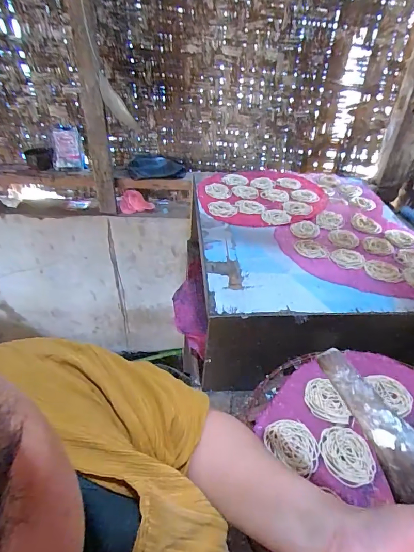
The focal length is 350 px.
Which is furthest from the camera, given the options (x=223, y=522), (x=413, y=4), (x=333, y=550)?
(x=413, y=4)

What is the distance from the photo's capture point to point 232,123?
1258 mm

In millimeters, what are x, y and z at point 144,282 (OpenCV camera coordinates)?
(-261, 27, 1467)

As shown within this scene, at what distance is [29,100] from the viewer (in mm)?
1130

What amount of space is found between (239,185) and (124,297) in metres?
0.769

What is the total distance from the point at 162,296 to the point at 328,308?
963 mm

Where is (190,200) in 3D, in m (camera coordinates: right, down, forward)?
(-0.065, -0.293, 1.376)

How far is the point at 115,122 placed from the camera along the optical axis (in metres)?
1.217

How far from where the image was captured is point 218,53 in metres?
1.121

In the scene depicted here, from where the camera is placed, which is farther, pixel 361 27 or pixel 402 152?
pixel 402 152

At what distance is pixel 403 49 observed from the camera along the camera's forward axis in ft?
3.632

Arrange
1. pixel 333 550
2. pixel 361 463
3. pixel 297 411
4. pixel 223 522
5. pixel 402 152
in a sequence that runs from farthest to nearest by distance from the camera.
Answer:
pixel 402 152, pixel 297 411, pixel 361 463, pixel 223 522, pixel 333 550

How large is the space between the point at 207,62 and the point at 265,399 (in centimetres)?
107.1

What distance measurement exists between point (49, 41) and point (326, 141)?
954mm

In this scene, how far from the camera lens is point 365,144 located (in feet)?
4.206

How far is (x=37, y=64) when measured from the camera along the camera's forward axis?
1075 millimetres

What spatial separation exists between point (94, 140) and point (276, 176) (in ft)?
1.909

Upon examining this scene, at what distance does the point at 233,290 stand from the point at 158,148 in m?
0.820

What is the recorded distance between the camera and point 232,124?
4.129 feet

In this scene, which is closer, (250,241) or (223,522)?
(223,522)

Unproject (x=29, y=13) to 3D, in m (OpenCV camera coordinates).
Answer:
(-0.497, -0.737, 0.988)

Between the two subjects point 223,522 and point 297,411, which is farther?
point 297,411

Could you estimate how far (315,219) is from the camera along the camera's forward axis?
874mm
